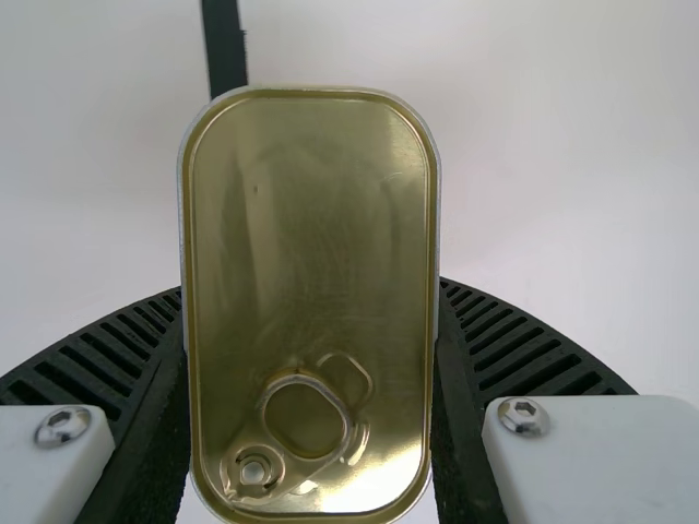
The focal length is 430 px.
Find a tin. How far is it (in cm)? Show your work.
Location: (306, 251)
Endpoints: (182, 305), (437, 305)
Size in pixels = 437 − 182 = 255 px
True size ≈ 5.2 cm
Depth = focal length × true size / size in pixels = 430 × 5.2 / 255 = 8.8 cm
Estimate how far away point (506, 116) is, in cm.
22.4
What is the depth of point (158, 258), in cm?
20.8
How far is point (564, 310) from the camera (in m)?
0.225
